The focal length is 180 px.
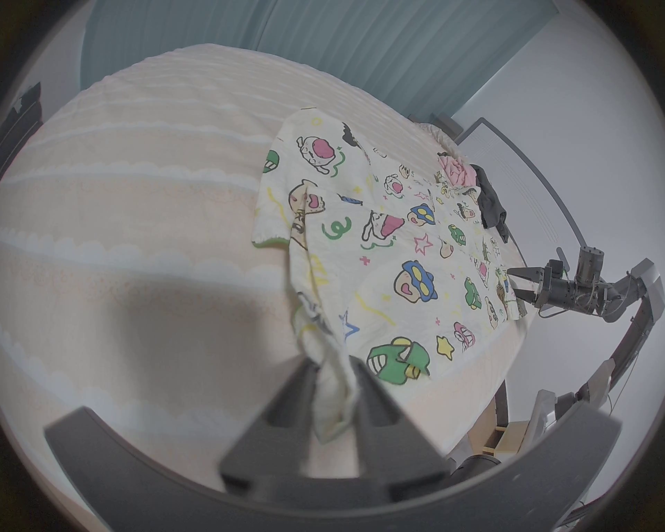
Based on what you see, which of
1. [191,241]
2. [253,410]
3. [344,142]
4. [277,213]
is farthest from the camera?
[344,142]

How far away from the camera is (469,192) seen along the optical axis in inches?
15.17

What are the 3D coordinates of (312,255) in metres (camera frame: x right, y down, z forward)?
(-0.011, -0.006, 0.100)

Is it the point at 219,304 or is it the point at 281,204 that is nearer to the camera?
the point at 219,304

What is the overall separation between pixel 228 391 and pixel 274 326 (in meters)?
0.04

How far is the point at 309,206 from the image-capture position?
123 millimetres

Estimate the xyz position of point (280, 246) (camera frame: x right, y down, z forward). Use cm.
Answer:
(-3.3, -1.3, 11.4)

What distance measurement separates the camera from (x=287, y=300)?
0.10 m

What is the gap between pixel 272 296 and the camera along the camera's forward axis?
0.320ft

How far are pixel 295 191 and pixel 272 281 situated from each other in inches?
3.32

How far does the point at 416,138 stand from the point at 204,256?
889mm

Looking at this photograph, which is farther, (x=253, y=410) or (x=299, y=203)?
(x=299, y=203)

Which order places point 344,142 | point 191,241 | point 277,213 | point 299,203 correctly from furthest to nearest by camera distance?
point 344,142 → point 299,203 → point 277,213 → point 191,241

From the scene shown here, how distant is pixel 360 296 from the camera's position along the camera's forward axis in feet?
0.36

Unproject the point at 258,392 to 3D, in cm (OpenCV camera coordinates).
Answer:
(-3.4, 5.9, 7.0)

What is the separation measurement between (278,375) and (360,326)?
54 millimetres

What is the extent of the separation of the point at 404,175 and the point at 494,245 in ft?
1.12

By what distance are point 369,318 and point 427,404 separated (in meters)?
0.09

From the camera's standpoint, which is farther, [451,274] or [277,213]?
[451,274]

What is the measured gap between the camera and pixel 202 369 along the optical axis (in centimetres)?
6.4

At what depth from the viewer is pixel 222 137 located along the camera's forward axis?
139 millimetres

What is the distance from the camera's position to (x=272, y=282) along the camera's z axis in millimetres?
101

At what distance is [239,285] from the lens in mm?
92
